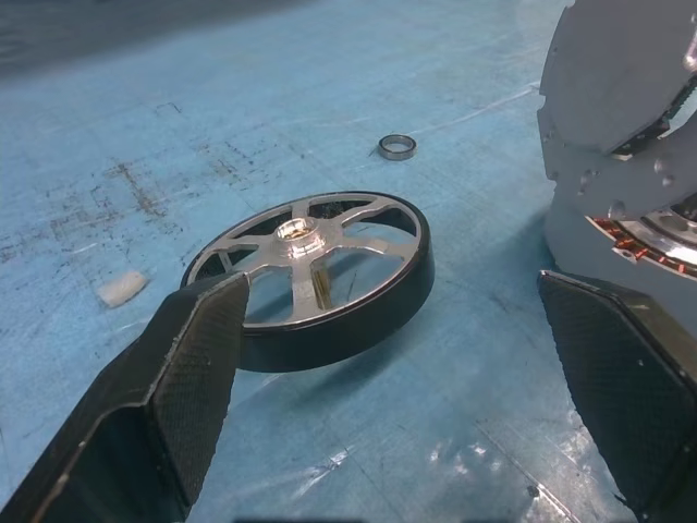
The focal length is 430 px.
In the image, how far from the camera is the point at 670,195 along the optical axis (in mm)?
113

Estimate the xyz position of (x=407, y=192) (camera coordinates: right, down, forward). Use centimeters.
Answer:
(2.8, -3.5, 20.7)

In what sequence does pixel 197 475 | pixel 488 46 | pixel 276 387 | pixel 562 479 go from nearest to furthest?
1. pixel 197 475
2. pixel 562 479
3. pixel 276 387
4. pixel 488 46

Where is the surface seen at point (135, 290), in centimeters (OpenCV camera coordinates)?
(-8.4, 1.0, 16.7)

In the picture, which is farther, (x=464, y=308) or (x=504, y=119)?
(x=504, y=119)

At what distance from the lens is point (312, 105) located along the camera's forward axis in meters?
0.271

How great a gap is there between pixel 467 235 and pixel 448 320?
0.047 m

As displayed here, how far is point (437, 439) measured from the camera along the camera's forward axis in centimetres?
12.5

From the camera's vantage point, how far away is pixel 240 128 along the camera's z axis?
0.834 feet

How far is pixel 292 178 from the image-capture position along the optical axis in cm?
21.8

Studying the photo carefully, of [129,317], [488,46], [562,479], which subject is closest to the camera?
[562,479]

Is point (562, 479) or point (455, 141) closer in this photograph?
point (562, 479)

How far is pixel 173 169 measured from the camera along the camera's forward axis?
22.7 centimetres

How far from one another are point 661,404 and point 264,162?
20.3 centimetres

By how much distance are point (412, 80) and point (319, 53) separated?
0.277ft

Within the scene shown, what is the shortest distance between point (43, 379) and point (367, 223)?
0.122 meters

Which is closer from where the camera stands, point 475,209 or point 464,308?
point 464,308

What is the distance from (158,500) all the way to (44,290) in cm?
14.4

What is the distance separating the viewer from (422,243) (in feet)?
0.437

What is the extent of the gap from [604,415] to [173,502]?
0.076 m

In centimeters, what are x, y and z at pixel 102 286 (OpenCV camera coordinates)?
(-9.9, 0.9, 17.1)

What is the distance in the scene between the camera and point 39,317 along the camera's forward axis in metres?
0.161

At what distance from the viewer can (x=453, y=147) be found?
0.232 m
